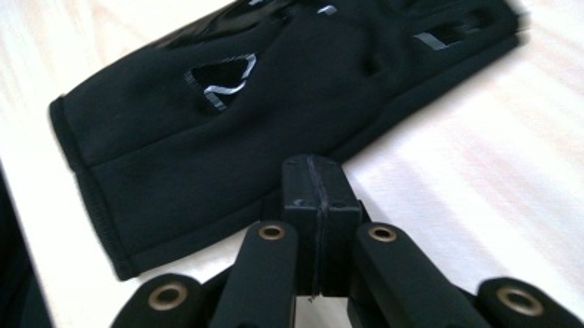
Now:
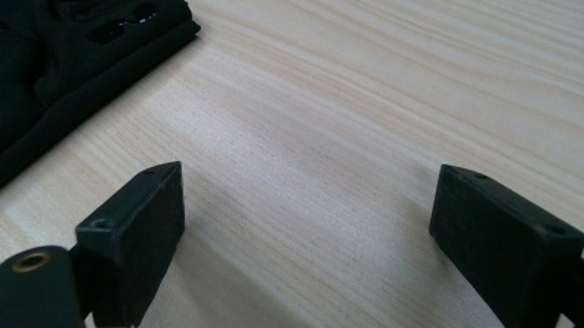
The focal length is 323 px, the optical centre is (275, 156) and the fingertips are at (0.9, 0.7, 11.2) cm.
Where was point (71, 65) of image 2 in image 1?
[408, 62]
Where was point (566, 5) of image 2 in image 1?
out of view
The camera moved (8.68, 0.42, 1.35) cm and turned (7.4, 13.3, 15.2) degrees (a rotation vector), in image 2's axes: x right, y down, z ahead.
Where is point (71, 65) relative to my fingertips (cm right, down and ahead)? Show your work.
Match in image 1: (408, 62)
Lens distortion: small
Corrected for the turn = (408, 62) rotated by (-7.4, -13.3, -15.2) degrees = (304, 90)
Disparity in x = 304 - 71 = 233 px
Pixels from centre = 304 - 275 = 29 px
Depth = (focal length · move right - pixels from centre · move ahead) / disparity = (323 · 8.68 - 29 · 1.35) / 233 = (2803.64 - 39.15) / 233 = 2764.49 / 233 = 11.9 cm
Right of the camera ≈ -7.7 cm
Down from the camera ≈ -3.4 cm
From the fingertips = (right, down, depth) - fingertips = (-7.7, -3.4, 11.9) - (0.9, 0.7, 11.2) = (-8.6, -4.1, 0.7) cm
If I closed now, would that point be between the fingertips? no
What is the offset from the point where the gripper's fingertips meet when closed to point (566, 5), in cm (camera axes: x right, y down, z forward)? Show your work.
Match in image 1: out of view, so can't triangulate
Depth ≈ 15.7 cm
Right of the camera ≈ 14.3 cm
Down from the camera ≈ -7.4 cm
From the fingertips = (right, down, depth) - fingertips = (14.3, -7.4, 15.7) - (0.9, 0.7, 11.2) = (13.4, -8.1, 4.5) cm
If I closed now, would that point be between the fingertips? no
